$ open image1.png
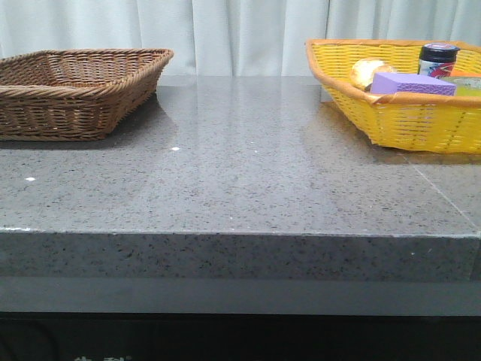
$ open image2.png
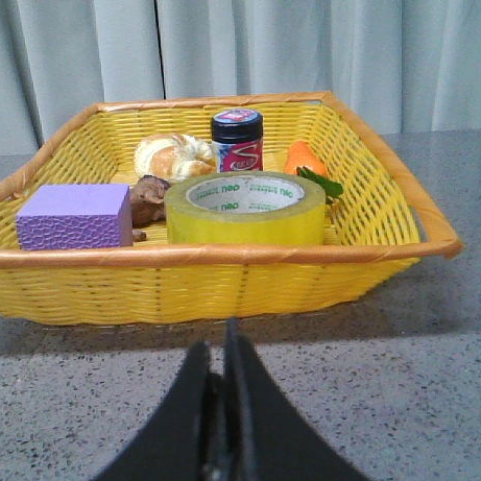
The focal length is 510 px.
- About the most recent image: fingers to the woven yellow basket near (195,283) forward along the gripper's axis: 152 millimetres
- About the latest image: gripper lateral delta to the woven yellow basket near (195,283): 13 millimetres left
